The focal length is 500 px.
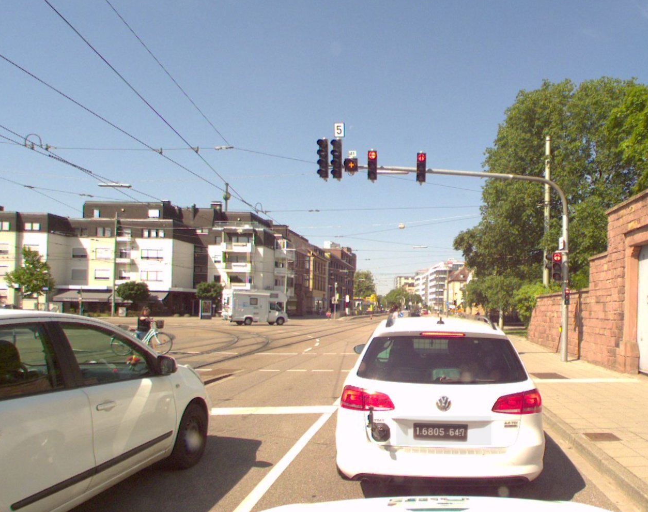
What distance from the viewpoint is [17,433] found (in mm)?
3076

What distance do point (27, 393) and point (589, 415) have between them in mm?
5970

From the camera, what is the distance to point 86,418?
11.8ft

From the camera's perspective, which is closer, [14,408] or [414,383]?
[14,408]

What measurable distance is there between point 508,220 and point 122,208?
6296 centimetres

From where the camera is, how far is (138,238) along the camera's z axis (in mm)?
71743

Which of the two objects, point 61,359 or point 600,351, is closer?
point 61,359

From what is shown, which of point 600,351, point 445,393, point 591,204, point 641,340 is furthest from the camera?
point 591,204

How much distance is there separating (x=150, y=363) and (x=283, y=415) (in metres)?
2.95

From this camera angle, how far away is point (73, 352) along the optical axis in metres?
3.85

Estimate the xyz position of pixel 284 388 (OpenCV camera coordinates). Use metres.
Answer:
(-0.67, 2.50, 9.73)

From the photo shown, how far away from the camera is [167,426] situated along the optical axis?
4561 mm

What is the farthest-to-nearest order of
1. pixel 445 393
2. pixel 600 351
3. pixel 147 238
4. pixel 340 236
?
pixel 147 238 > pixel 340 236 > pixel 600 351 > pixel 445 393

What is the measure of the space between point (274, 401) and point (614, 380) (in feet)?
22.0

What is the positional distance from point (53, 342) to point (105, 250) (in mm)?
72815

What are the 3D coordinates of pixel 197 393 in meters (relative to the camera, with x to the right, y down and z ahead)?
(-1.19, 1.35, 5.14)

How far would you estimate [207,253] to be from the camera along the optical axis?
250 ft

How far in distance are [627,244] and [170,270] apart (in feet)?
214

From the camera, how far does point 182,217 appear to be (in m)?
77.8

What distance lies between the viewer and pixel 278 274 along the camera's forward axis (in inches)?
3113

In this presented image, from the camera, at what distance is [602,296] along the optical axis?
39.0 feet

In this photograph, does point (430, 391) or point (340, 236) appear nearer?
point (430, 391)

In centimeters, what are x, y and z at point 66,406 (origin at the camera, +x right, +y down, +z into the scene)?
(-157, 95, 346)
